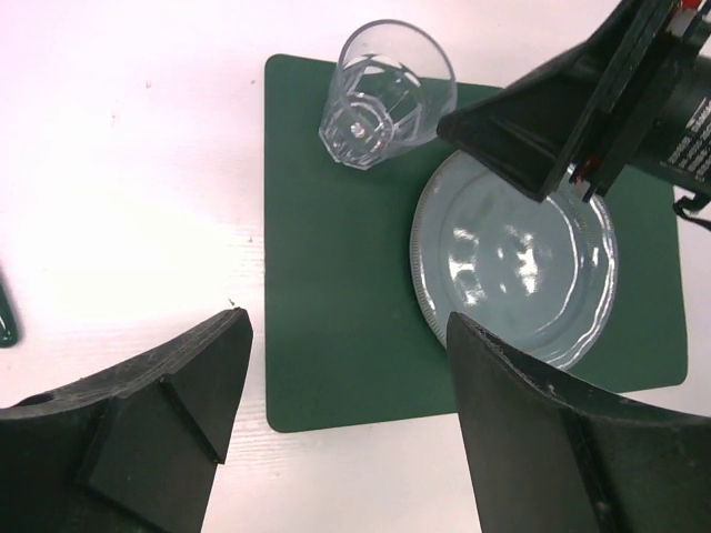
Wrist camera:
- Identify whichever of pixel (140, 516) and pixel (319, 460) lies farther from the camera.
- Pixel (319, 460)
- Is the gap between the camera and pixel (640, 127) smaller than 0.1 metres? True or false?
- False
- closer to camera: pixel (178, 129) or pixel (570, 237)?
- Pixel (178, 129)
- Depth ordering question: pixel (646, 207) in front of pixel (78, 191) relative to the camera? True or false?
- False
